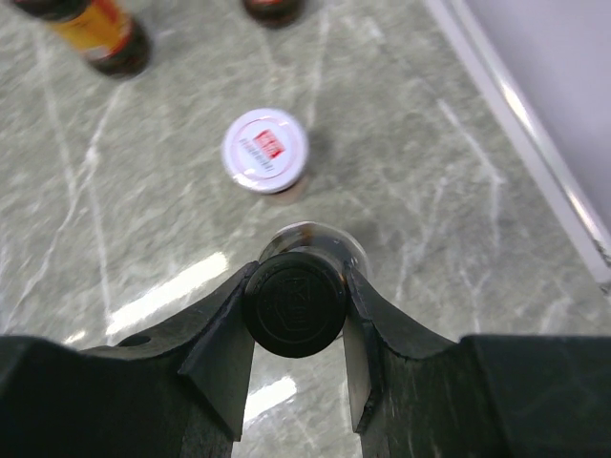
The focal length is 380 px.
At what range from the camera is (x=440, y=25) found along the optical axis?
376 mm

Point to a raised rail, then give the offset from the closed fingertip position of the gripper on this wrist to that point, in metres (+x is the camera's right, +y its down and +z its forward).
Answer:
(535,153), offset (0.226, -0.092, 0.221)

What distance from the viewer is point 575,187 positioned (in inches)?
14.58

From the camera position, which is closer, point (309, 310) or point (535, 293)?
point (309, 310)

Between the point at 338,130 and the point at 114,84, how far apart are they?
23.2 centimetres

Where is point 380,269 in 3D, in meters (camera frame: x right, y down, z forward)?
(0.064, 0.040, 0.358)

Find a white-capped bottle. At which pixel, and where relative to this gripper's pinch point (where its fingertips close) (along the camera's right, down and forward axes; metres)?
(265, 149), offset (-0.028, -0.075, 0.122)

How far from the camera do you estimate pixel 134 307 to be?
0.362 metres

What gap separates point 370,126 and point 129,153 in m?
0.241

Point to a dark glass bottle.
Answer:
(294,305)

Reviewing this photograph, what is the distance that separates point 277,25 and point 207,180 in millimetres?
169

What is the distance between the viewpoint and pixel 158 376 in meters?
0.053

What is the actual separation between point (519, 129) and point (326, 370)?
30.4 cm

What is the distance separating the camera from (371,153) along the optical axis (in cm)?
36.6

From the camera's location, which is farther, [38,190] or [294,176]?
[38,190]

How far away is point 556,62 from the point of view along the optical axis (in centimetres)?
35.0

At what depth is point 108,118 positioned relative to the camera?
0.376m

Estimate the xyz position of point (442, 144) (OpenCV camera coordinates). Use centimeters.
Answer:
(12.6, -8.0, 36.5)

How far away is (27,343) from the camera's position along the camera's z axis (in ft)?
0.113

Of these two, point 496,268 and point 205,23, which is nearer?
point 496,268
